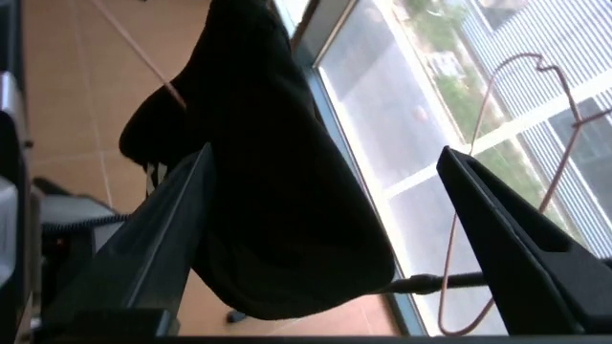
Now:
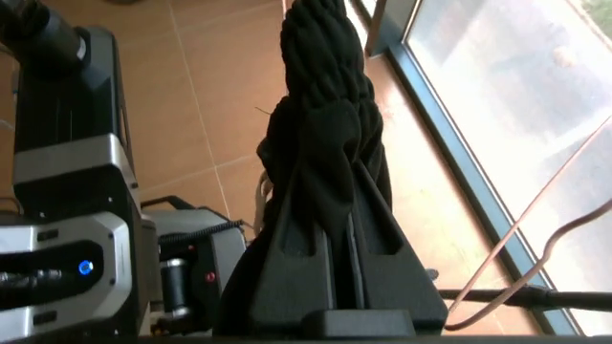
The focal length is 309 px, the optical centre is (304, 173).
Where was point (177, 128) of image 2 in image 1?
[52, 99]
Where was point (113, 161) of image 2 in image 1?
[5, 108]
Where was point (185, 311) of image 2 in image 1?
[43, 322]
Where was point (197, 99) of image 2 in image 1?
[85, 71]
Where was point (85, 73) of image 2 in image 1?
out of view
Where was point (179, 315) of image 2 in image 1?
[32, 329]
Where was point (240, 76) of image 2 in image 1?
[144, 57]
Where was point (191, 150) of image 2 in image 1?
[70, 129]
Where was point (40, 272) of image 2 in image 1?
out of view
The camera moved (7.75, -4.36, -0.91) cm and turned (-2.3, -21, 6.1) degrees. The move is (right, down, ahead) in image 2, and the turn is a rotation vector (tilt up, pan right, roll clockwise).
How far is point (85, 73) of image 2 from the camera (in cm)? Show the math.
Match in image 1: out of view, so can't triangulate
Estimated depth ~ 47.5 cm
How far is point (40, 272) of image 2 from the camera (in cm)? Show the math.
Match in image 1: out of view, so can't triangulate
Estimated depth ~ 38.9 cm
